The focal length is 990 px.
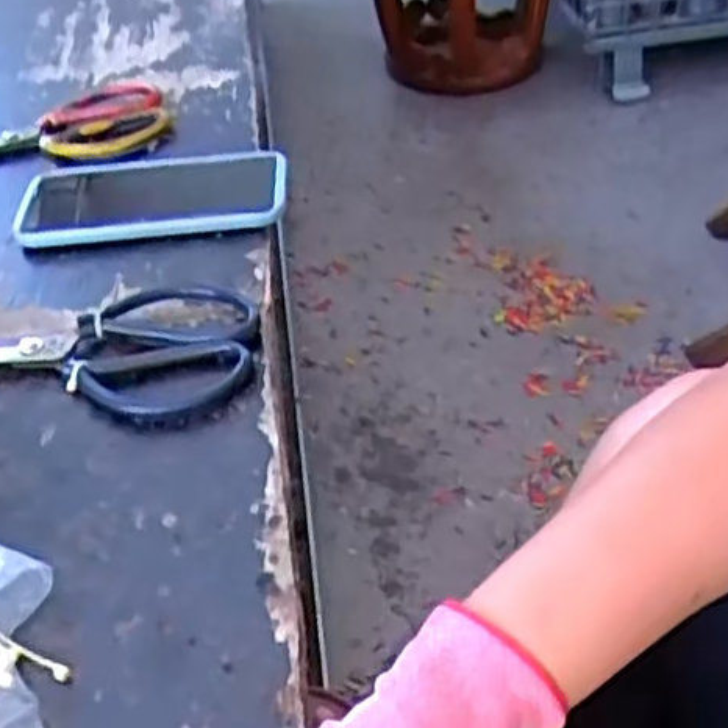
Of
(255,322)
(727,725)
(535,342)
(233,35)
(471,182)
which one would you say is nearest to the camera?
(727,725)

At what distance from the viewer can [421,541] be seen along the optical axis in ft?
3.596

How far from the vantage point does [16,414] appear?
1.684ft

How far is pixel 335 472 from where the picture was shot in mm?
1203

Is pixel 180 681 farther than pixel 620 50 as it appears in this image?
No

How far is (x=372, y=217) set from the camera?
1.545 m

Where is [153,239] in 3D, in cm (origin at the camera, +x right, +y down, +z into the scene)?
(-13.0, -7.7, 61.5)

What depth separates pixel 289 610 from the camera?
0.411m

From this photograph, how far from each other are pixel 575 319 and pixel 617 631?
40.08 inches

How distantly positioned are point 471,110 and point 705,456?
142.8 cm

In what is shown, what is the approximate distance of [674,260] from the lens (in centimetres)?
140.1

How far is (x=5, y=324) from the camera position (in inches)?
22.31

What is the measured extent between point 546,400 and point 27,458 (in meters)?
0.827

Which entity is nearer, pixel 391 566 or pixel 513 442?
pixel 391 566

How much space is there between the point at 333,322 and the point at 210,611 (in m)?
0.980

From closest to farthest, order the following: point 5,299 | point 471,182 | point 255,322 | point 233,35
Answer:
point 255,322 < point 5,299 < point 233,35 < point 471,182

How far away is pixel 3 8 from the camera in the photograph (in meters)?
0.953

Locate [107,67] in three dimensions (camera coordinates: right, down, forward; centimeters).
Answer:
(-21.4, -24.6, 81.8)

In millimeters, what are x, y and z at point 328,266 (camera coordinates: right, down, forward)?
(-52, -146, 1470)

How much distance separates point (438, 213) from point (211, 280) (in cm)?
97.8

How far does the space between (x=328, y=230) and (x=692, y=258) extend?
54.2cm

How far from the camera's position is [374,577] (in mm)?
1064
